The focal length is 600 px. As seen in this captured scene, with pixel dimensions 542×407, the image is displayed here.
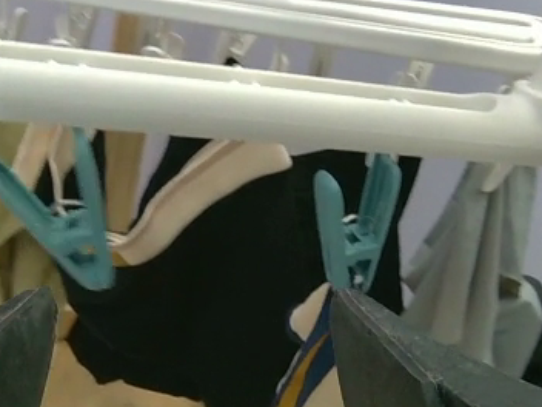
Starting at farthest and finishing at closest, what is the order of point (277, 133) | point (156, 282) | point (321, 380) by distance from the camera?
point (156, 282) → point (321, 380) → point (277, 133)

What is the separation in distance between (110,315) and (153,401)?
0.307 metres

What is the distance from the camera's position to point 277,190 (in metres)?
0.364

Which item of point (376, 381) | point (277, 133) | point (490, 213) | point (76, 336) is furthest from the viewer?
point (76, 336)

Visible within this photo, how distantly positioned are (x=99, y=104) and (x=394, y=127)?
8.8 cm

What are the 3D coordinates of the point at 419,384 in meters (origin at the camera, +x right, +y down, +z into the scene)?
(0.022, 0.026, 0.089)

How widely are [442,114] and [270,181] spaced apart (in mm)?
177

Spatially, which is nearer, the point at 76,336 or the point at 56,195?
the point at 56,195

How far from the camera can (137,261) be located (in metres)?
0.347

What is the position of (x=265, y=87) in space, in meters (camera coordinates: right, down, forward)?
(-0.002, -0.035, 0.183)

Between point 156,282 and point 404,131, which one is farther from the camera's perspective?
point 156,282

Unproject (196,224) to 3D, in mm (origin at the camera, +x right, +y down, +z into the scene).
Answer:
(-46, 13, 367)

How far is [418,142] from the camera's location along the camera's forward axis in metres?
0.192

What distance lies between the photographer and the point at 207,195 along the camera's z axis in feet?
1.160

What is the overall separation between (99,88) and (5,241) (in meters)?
0.314

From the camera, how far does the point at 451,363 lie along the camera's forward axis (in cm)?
9.6

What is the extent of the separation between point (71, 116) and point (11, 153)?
269 millimetres

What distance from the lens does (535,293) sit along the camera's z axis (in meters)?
0.483

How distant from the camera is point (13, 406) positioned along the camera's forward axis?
0.114 metres

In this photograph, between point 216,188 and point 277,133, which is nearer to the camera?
point 277,133

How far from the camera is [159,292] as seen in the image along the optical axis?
0.388 metres

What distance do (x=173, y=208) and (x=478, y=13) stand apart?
22.4 cm

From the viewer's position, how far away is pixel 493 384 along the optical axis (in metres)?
0.088
